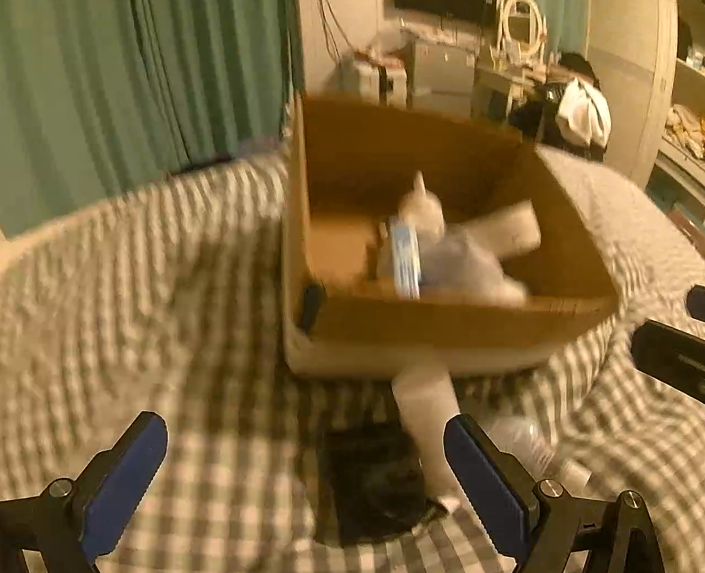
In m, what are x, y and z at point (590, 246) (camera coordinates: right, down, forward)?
(0.189, -0.035, 0.222)

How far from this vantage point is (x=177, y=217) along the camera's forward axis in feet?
1.143

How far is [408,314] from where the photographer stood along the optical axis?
15.6cm

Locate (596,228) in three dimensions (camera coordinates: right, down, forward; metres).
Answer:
(0.341, -0.086, 0.386)

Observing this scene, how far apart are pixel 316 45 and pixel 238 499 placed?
217.7cm

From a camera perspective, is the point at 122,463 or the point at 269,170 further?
the point at 269,170

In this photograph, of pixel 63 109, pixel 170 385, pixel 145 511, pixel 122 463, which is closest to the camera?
pixel 122 463

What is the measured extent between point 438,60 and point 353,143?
71.17 inches

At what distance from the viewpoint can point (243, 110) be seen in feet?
5.761

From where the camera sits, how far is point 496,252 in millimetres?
254

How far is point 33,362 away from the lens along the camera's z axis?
0.215 m

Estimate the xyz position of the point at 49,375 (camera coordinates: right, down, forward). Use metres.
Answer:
(-0.266, 0.075, 0.209)

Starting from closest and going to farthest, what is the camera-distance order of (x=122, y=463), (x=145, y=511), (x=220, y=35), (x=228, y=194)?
(x=122, y=463), (x=145, y=511), (x=228, y=194), (x=220, y=35)

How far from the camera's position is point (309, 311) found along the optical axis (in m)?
0.152

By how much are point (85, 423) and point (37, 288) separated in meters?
0.218

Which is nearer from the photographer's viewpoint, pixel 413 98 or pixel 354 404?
pixel 354 404

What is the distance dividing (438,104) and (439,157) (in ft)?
5.894

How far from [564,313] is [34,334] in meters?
0.449

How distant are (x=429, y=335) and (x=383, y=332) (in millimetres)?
26

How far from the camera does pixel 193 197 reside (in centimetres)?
38.0

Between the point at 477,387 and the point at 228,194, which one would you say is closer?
the point at 477,387

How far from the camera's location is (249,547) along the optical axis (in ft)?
0.477

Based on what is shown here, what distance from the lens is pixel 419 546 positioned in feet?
0.530
